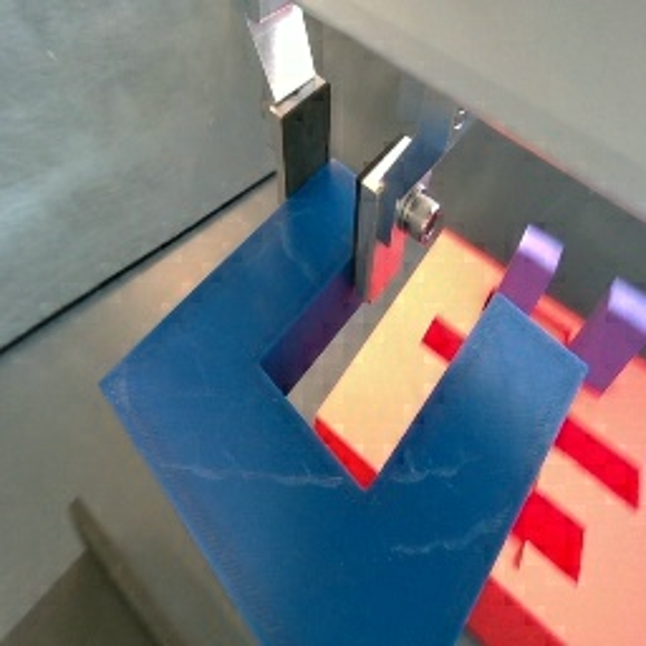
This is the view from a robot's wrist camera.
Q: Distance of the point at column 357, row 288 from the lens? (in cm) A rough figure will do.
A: 13 cm
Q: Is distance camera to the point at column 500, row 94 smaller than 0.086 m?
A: yes
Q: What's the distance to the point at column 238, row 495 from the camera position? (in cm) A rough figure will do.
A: 10 cm
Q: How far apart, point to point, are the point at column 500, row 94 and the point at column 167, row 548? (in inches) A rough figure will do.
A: 10 in
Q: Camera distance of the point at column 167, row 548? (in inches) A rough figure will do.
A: 10 in
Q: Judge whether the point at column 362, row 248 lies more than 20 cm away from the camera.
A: no
